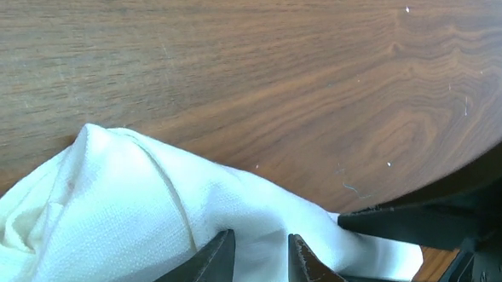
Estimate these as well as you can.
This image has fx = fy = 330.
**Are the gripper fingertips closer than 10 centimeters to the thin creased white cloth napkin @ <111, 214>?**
Yes

